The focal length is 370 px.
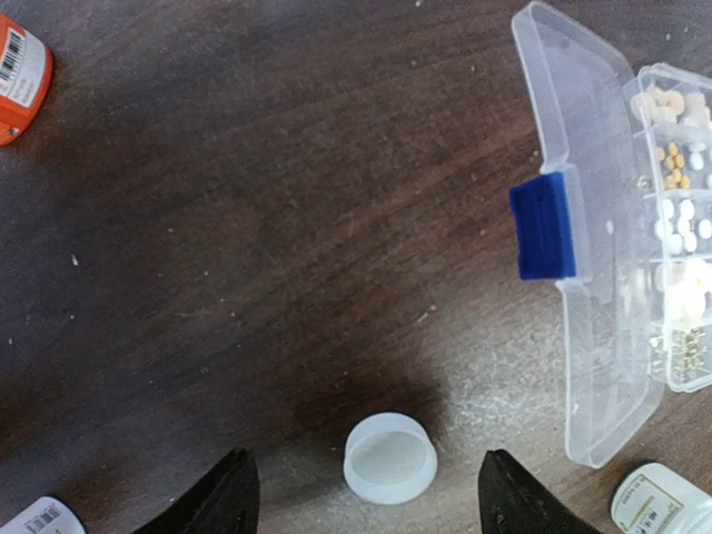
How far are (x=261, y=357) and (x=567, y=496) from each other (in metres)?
0.13

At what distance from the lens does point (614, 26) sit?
11.5 centimetres

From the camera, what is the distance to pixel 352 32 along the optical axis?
11.3 centimetres

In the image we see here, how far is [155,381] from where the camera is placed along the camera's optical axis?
0.375ft

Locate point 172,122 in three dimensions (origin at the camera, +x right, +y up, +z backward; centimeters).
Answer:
(-6.8, 5.4, -11.2)

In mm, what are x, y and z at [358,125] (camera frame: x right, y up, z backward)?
(-2, 49, -114)

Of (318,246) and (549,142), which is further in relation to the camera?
(318,246)

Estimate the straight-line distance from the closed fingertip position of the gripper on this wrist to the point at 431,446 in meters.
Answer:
0.02

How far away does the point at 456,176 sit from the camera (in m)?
0.12

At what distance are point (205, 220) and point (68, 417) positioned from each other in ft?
0.34

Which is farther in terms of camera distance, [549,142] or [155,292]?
[155,292]

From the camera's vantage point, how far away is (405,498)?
10.7cm

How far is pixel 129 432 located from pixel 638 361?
0.20 m

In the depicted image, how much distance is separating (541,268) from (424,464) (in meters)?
0.07

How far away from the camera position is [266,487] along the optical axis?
11.6 centimetres

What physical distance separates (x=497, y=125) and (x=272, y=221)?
0.269 ft

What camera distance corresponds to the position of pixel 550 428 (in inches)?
4.68

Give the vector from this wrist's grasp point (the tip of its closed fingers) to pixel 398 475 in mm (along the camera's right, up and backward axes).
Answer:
(10, -14, -21)

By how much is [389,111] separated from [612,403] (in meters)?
0.14

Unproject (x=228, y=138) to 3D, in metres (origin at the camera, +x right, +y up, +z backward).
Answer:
(-0.046, 0.046, -0.113)

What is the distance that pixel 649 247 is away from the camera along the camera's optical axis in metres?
0.12

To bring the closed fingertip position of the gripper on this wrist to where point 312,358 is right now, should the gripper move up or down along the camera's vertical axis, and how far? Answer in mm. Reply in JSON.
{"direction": "up", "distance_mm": 27}

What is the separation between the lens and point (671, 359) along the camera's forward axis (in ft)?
0.36

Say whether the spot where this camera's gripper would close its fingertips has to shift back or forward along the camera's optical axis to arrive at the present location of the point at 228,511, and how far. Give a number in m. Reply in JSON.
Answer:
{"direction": "back", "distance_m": 0.017}
